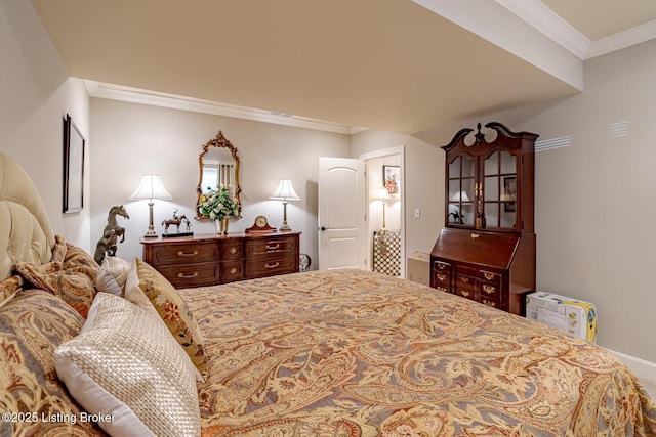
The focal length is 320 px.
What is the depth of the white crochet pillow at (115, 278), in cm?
118.1
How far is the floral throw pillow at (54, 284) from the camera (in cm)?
101.0
